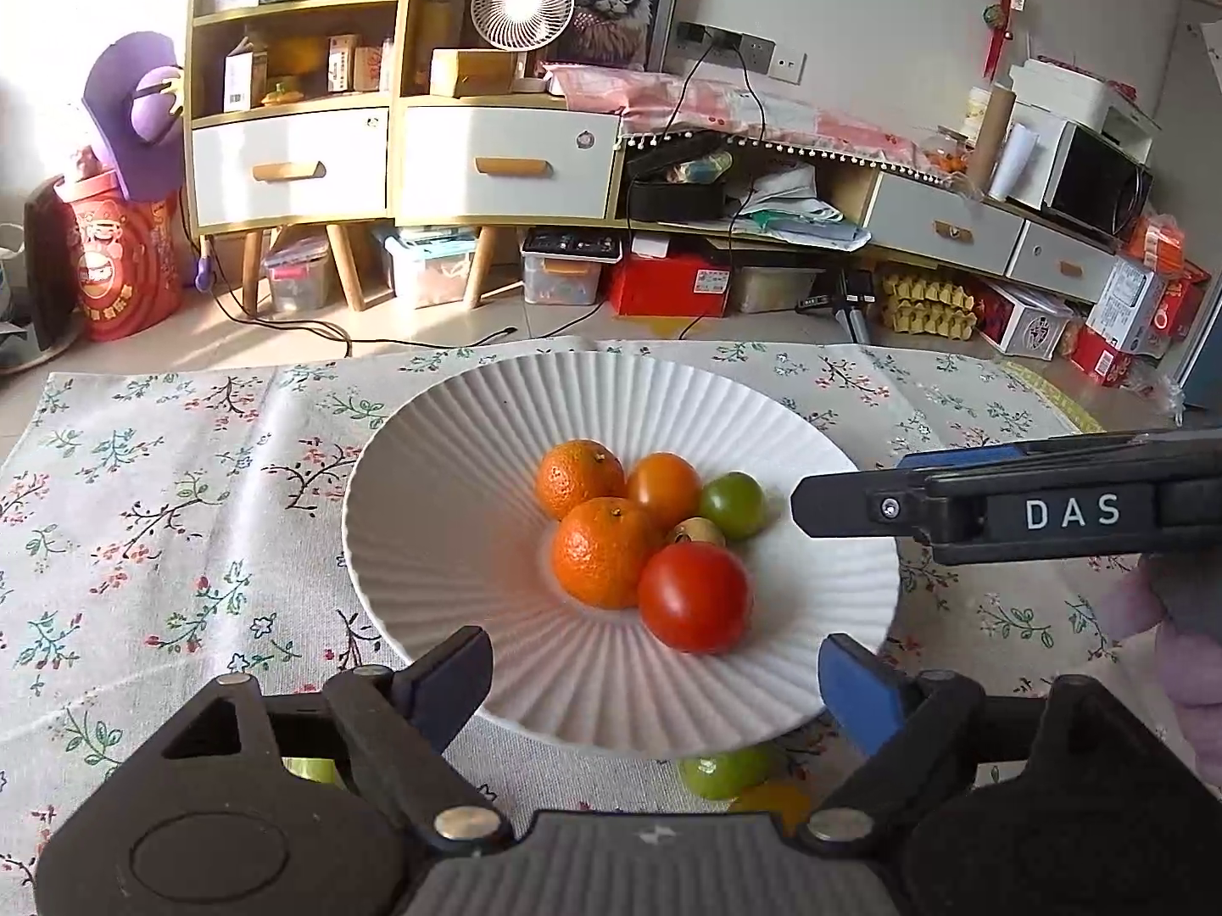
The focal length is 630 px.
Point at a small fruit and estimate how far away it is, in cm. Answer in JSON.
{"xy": [577, 471], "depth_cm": 24.3}
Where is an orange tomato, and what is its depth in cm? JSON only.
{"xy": [662, 483], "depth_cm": 25.3}
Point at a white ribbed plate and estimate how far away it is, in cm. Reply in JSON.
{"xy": [445, 528], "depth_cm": 22.7}
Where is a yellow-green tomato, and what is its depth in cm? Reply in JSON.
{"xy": [718, 777], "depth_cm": 18.0}
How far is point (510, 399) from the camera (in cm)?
28.0
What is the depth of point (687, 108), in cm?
95.4
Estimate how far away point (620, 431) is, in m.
0.294
